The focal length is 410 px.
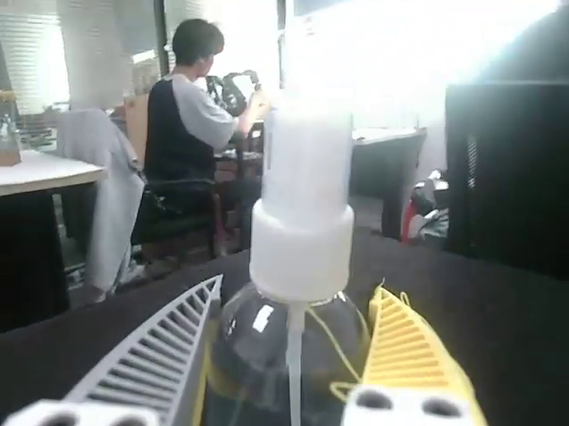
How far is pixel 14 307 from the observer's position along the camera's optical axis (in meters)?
1.209

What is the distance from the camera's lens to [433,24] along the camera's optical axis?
2159mm

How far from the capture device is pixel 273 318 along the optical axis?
10.1 centimetres

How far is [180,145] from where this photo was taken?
5.878ft

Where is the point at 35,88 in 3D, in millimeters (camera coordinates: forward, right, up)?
(2204, -1373, 684)

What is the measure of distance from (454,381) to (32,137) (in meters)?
2.626

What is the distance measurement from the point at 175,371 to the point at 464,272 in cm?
34.1

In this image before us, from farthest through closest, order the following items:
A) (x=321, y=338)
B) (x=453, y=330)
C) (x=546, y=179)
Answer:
(x=546, y=179)
(x=453, y=330)
(x=321, y=338)

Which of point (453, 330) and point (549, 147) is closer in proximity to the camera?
point (453, 330)

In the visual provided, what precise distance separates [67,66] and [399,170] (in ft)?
6.545

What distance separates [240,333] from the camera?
4.12 inches

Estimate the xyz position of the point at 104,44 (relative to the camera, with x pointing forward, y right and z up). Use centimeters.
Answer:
(237.0, -105.9, 99.6)

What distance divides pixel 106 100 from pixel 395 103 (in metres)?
1.731

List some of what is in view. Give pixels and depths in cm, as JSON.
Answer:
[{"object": "held bottle", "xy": [294, 346], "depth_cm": 9.9}]

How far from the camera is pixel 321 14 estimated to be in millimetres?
2595

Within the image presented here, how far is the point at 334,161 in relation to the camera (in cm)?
9.3

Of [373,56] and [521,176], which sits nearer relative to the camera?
[521,176]

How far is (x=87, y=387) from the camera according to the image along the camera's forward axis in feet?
0.260
